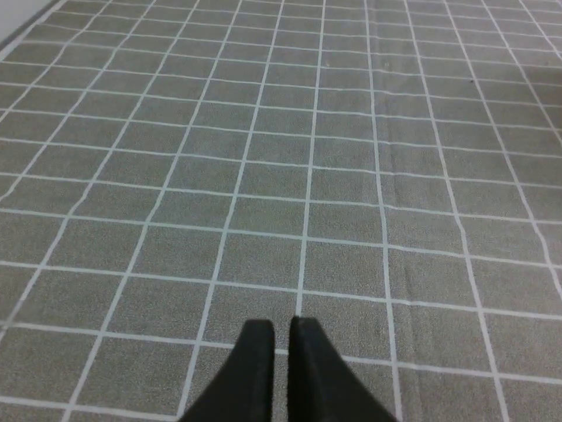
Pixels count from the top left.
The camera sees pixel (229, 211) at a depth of 342 millimetres.
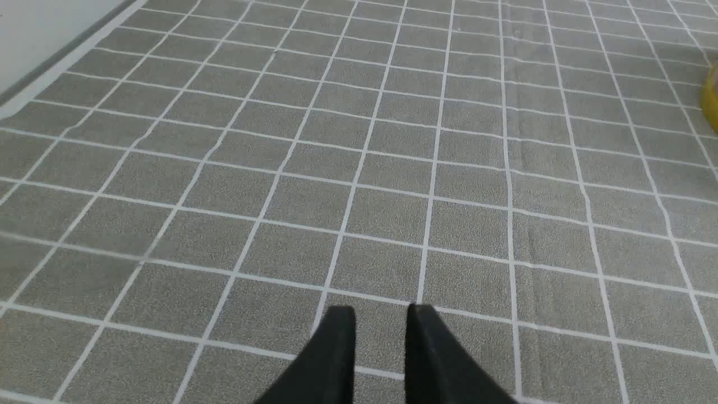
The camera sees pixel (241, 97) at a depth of 386 millimetres.
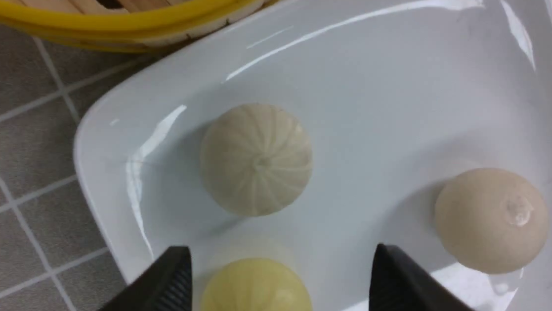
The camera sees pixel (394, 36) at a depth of 226 millimetres.
